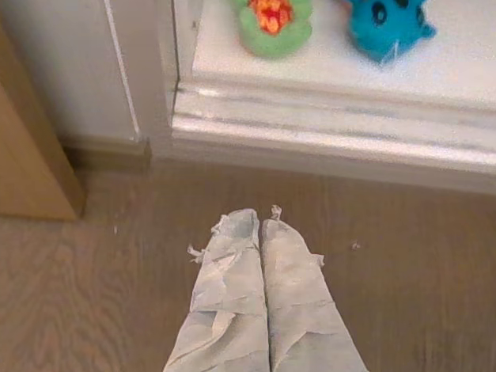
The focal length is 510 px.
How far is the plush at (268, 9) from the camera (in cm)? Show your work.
True size ≈ 10.6 cm
Edge pixels: (236, 9), (312, 9)
Size in pixels = 312 − 236 = 76 px
Depth = focal length × true size ÷ size in pixels = 510 × 10.6 ÷ 76 = 71.1 cm
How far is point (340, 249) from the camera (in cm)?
72.7
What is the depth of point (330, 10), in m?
0.782
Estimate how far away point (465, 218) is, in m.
0.747
